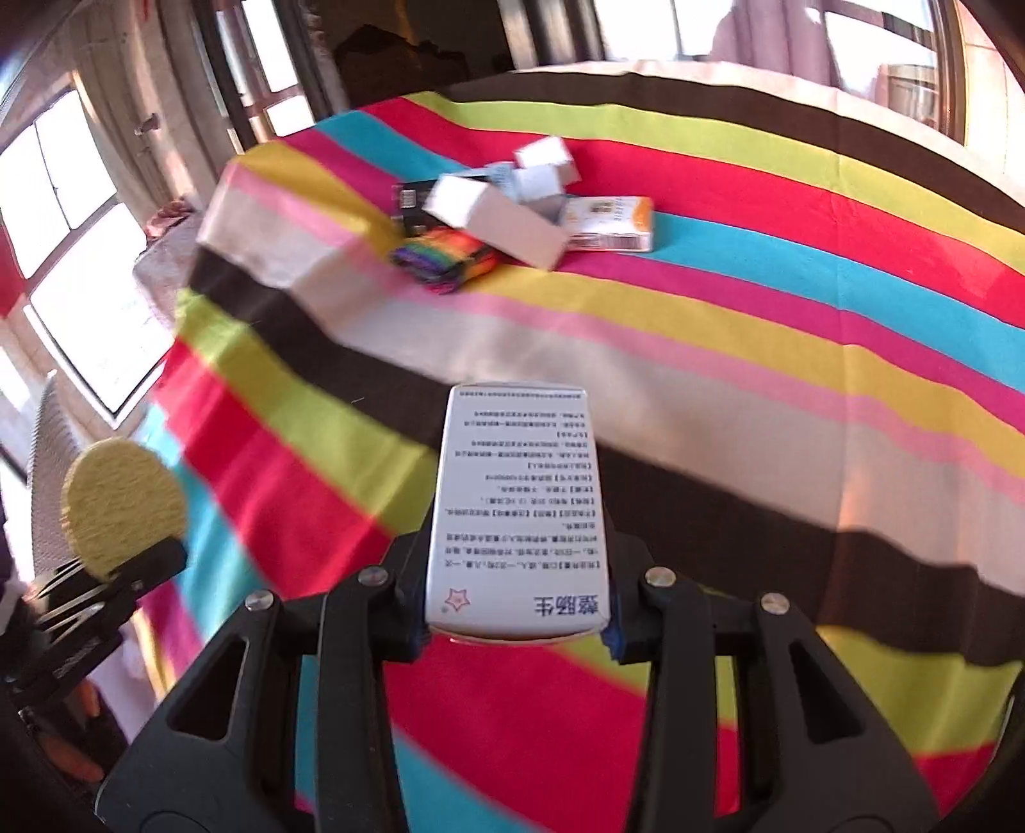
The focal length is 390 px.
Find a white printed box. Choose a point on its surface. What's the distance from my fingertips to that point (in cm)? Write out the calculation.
Where the fingertips would meet: pixel (519, 517), depth ≈ 12.9 cm
White printed box: pixel (516, 507), depth ≈ 8.6 cm
Forward = object depth - fingertip depth = 8.6 - 12.9 = -4.3 cm
Right of the fingertips ≈ -0.1 cm
Down from the fingertips ≈ -1.4 cm
Straight-line distance = √(forward² + right² + down²) = √((-4.3)² + (-0.1)² + (-1.4)²) = 4.5 cm
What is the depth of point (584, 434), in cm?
9.7
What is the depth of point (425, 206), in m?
0.319
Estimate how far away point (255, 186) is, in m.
0.268
